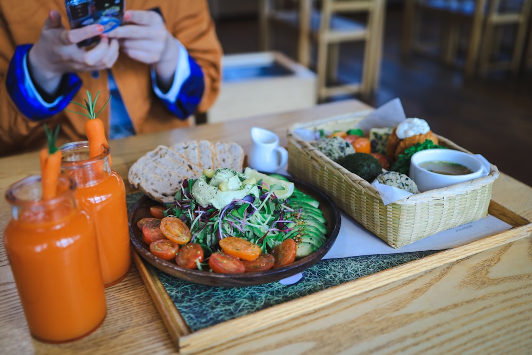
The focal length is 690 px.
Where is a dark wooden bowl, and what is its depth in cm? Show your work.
Pixel: (237, 277)
Endpoints: (140, 255), (334, 239)
Size in pixels = sqrt((334 - 140)^2 + (255 - 239)^2) = 195 px
Actual size ≈ 20.5 cm
Depth = focal length * actual size / size in pixels = 690 * 20.5 / 195 = 72.5 cm
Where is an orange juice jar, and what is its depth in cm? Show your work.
Pixel: (55, 262)
Endpoints: (34, 177), (72, 338)
Size in pixels = sqrt((72 - 34)^2 + (338 - 177)^2) = 165 px
Actual size ≈ 15.4 cm
Depth = focal length * actual size / size in pixels = 690 * 15.4 / 165 = 64.4 cm
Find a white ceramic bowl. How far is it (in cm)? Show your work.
Pixel: (441, 179)
Endpoints: (409, 171), (483, 165)
Size in pixels = sqrt((483 - 409)^2 + (171 - 165)^2) = 74 px
Actual size ≈ 9.2 cm
Depth = focal length * actual size / size in pixels = 690 * 9.2 / 74 = 85.8 cm
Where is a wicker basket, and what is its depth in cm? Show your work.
Pixel: (368, 199)
Endpoints: (289, 158), (479, 219)
Size in pixels = sqrt((479 - 289)^2 + (219 - 158)^2) = 200 px
Actual size ≈ 23.9 cm
Depth = focal length * actual size / size in pixels = 690 * 23.9 / 200 = 82.5 cm
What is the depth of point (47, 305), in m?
0.646
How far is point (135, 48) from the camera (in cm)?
108.0
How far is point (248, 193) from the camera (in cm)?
77.7
